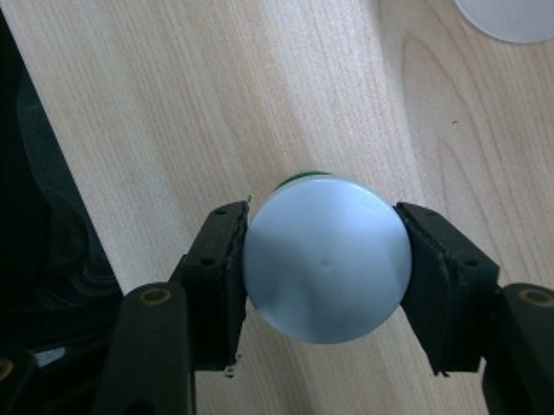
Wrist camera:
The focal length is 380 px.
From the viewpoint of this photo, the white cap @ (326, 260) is 8 centimeters away.
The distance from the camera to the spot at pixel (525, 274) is 14 centimeters.
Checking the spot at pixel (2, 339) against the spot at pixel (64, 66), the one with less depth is the spot at pixel (64, 66).
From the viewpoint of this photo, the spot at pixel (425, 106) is 13 centimeters away.
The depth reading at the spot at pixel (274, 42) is 13 centimeters.
